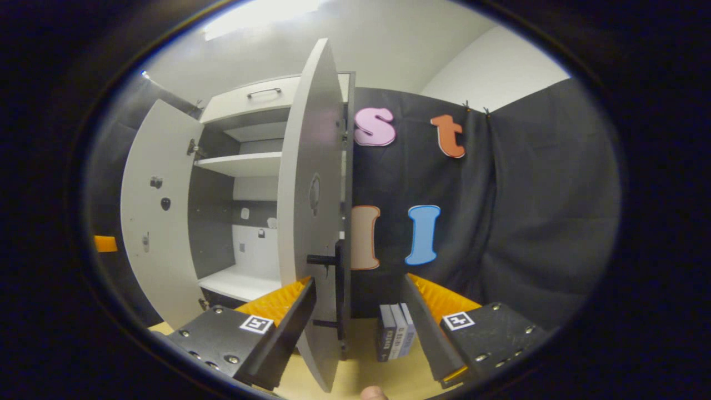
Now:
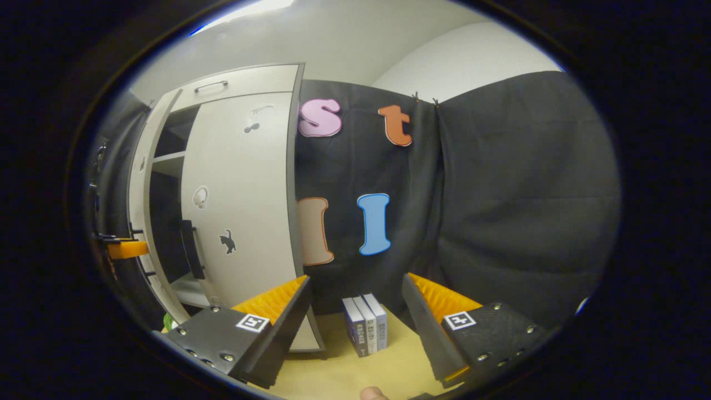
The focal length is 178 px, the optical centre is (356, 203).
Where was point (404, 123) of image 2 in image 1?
[457, 134]
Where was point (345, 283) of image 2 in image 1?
[387, 291]
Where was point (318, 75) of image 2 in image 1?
[369, 82]
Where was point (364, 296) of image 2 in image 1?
[401, 304]
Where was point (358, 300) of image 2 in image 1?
[395, 307]
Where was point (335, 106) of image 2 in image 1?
[388, 116]
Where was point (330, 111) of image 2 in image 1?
[384, 120]
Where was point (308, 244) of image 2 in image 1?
[357, 250]
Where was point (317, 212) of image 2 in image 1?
[369, 220]
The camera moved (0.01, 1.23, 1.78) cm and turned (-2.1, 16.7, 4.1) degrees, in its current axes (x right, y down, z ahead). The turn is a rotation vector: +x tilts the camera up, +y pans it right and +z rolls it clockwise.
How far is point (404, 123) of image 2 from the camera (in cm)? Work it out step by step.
Same point in image 1: (457, 134)
Lens distortion: too large to triangulate
Estimated depth ≈ 82.2 cm
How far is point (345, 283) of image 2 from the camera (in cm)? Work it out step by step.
Same point in image 1: (387, 291)
Lens distortion: too large to triangulate
Estimated depth ≈ 71.7 cm
